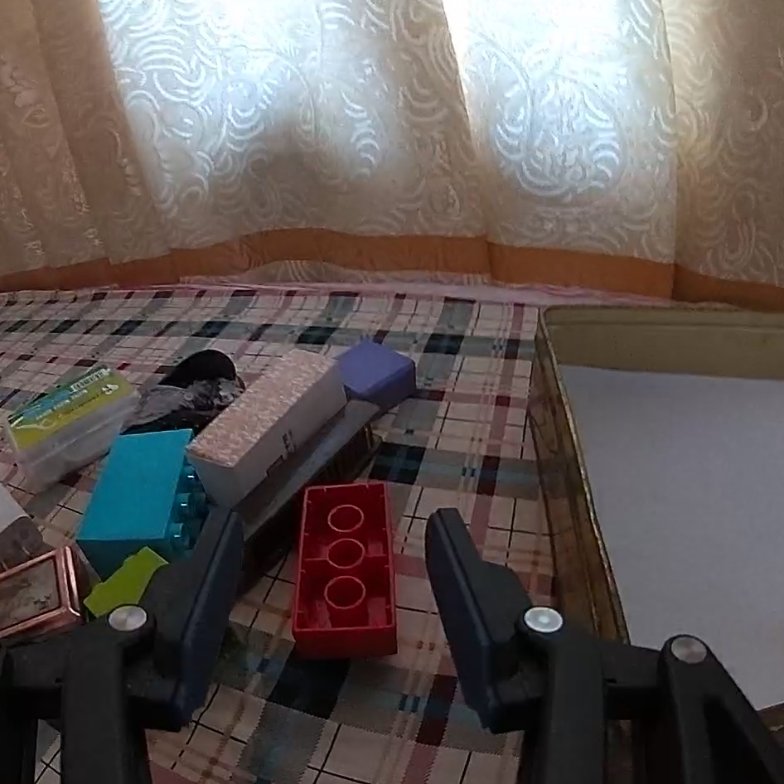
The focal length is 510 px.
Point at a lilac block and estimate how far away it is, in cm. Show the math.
Pixel: (377, 376)
Edge pixels: (338, 359), (412, 393)
Size in the image = √((412 − 338)² + (393 − 359)²) = 81 px
Real size ≈ 4.3 cm
Distance = focal length × real size ÷ size in the image = 510 × 4.3 ÷ 81 = 27.1 cm
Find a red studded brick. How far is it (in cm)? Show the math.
Pixel: (346, 569)
Edge pixels: (296, 573), (394, 568)
Size in the image = √((394 − 296)² + (573 − 568)²) = 98 px
Real size ≈ 3.2 cm
Distance = focal length × real size ÷ size in the image = 510 × 3.2 ÷ 98 = 16.7 cm
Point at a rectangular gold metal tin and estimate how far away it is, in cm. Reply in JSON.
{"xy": [566, 482], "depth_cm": 15.3}
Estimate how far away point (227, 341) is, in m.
0.35
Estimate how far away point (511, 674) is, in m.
0.07
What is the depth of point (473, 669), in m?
0.07
